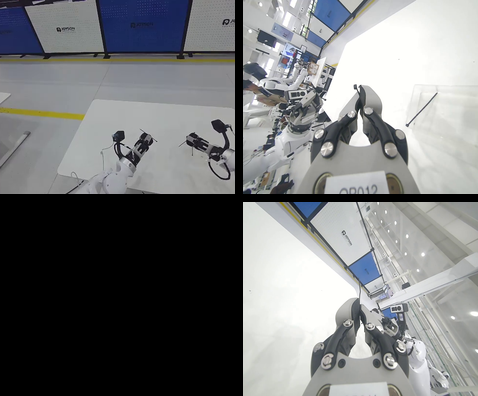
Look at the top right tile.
Of the point at (x=277, y=9) and the point at (x=431, y=162), the one nearer the lens is the point at (x=431, y=162).
The point at (x=355, y=18) has a depth from the camera of 90 inches.
The point at (x=443, y=142) has a depth from the camera of 6 inches.
From the viewpoint of this photo, the point at (x=339, y=82) is 22 inches away.
In the depth comparison of the point at (x=377, y=78) and the point at (x=418, y=61), the closer one is the point at (x=418, y=61).
The segment joining the point at (x=377, y=78) and the point at (x=355, y=18) has a length of 111 inches.
Measured point to point, the point at (x=277, y=9) and the point at (x=339, y=82) are 237 inches apart.
